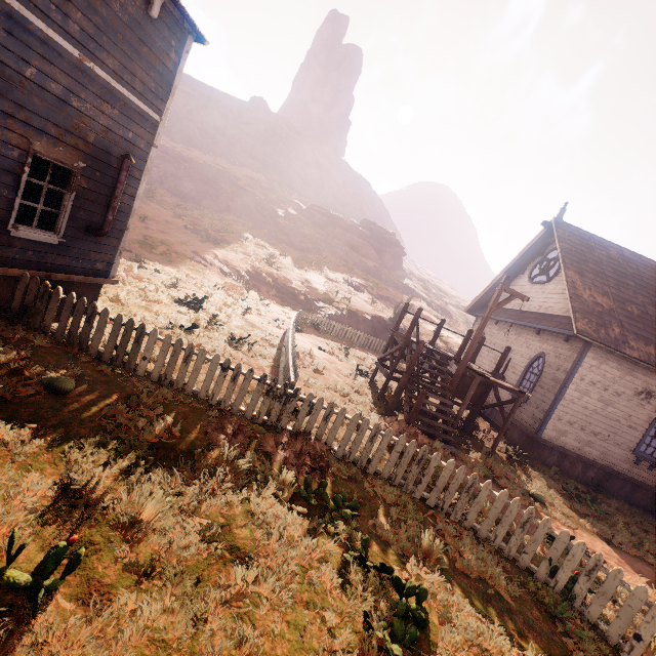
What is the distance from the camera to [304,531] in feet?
14.5

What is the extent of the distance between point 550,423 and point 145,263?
67.4 feet

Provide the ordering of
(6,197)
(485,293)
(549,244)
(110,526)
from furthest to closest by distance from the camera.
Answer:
(485,293) → (549,244) → (6,197) → (110,526)

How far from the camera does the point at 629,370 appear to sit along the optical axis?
11844 mm

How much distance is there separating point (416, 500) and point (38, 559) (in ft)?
18.9

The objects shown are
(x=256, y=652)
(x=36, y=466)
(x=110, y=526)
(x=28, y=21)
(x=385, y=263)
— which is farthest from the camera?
(x=385, y=263)

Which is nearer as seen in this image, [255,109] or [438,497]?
[438,497]

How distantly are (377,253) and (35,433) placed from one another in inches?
1985

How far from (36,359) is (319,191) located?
65832 millimetres

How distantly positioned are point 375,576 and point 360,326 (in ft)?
67.4

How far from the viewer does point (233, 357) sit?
973cm

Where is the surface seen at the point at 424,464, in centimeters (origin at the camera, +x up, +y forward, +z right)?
(-326, 782, 231)

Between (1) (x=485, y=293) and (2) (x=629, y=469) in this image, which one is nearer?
(2) (x=629, y=469)

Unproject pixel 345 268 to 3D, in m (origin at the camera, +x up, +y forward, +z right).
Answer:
(7.18, 39.25, 2.15)

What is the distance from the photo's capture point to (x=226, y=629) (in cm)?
296

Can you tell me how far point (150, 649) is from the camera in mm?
2648

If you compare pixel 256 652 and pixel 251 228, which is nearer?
pixel 256 652

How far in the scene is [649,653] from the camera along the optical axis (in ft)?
15.5

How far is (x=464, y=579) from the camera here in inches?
191

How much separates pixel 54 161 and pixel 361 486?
8335mm

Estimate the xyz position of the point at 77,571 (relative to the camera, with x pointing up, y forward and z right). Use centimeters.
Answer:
(-227, 306, -234)

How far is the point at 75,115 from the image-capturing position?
20.0ft

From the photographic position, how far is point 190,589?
3.12 m
